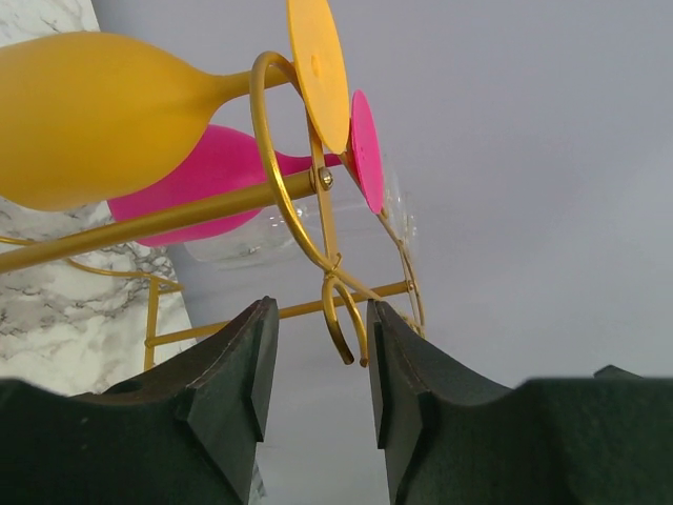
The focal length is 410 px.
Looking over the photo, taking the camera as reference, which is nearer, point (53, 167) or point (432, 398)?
point (432, 398)

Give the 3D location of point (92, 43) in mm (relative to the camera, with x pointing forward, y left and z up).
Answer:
(182, 111, 95)

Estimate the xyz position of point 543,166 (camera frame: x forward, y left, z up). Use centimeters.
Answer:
(45.8, -22.7, 10.2)

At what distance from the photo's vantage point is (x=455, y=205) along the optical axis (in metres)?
0.494

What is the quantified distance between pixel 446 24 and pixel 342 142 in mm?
353

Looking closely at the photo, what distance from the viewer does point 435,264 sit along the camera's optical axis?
51.8cm

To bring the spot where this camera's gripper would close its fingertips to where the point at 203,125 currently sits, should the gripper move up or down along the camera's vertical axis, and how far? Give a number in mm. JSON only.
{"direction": "up", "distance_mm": 84}

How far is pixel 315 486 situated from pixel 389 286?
45.1 cm

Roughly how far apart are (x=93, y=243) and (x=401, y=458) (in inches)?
7.08

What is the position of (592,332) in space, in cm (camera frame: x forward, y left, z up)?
(49.2, -30.5, -9.1)

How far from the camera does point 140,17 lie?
532 millimetres

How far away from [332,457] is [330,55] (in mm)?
604

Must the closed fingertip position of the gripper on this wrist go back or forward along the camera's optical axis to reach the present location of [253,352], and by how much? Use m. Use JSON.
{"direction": "back", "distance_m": 0.044}

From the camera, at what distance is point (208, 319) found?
24.33 inches

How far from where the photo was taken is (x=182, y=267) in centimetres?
59.4

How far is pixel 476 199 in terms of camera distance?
486 millimetres

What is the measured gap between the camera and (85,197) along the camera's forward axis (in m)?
0.208

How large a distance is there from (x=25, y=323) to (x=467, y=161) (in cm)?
47.8

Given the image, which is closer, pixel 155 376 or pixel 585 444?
pixel 585 444

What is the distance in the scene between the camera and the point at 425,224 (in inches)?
20.04

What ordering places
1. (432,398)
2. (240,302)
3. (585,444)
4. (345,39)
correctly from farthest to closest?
1. (240,302)
2. (345,39)
3. (432,398)
4. (585,444)

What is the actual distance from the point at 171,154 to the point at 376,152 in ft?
0.451

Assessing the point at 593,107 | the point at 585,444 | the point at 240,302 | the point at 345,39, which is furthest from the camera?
the point at 240,302

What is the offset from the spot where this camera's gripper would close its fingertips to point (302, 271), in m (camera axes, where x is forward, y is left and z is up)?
(0.420, 0.045, -0.001)

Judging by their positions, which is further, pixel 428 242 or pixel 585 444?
pixel 428 242

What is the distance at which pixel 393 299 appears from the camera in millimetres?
541

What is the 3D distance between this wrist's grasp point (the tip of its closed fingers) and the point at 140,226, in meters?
0.096
